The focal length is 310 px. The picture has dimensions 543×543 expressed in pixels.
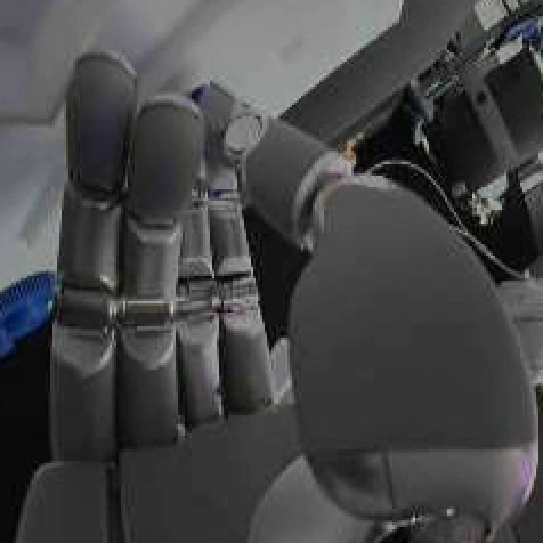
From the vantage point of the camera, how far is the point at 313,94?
26.1 centimetres

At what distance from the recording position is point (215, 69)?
120mm

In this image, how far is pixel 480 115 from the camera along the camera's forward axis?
0.866 meters

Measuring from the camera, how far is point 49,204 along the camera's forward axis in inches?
4.80

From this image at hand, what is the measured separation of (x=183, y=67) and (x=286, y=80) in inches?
3.72

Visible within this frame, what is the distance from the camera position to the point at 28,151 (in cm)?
8.4

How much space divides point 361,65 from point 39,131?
0.910 ft

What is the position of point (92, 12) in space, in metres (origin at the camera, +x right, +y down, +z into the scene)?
(-0.046, -0.051, 0.058)

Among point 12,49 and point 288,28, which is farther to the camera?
point 288,28

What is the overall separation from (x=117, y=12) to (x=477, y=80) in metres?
1.166

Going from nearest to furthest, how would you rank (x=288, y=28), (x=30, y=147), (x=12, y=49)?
(x=12, y=49) → (x=30, y=147) → (x=288, y=28)

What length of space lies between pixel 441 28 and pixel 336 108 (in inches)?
6.38

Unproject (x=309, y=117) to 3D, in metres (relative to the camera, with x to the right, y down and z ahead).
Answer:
(0.042, -0.137, 0.324)

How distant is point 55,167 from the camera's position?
0.339 ft

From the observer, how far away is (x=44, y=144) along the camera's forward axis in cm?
8.8

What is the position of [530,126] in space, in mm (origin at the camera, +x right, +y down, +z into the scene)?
(899, -377, 786)

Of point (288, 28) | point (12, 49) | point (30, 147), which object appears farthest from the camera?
point (288, 28)

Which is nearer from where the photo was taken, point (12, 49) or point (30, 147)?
point (12, 49)

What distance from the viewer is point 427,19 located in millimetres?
241

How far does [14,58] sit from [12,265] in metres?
0.132

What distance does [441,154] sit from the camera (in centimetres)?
109.1

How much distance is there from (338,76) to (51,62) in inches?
9.76
